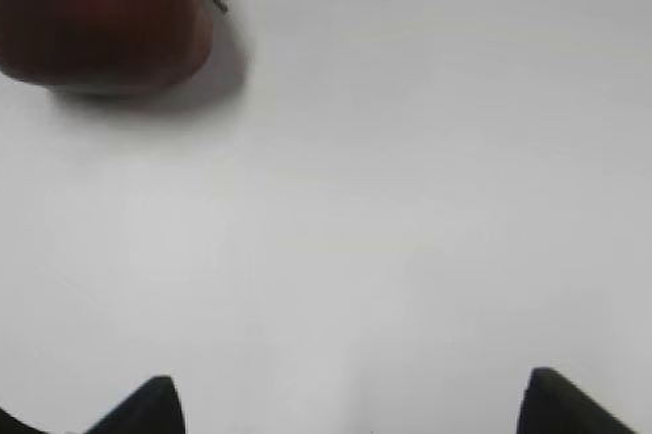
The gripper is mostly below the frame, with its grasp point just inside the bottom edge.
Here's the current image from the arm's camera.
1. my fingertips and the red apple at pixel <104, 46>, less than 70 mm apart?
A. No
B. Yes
A
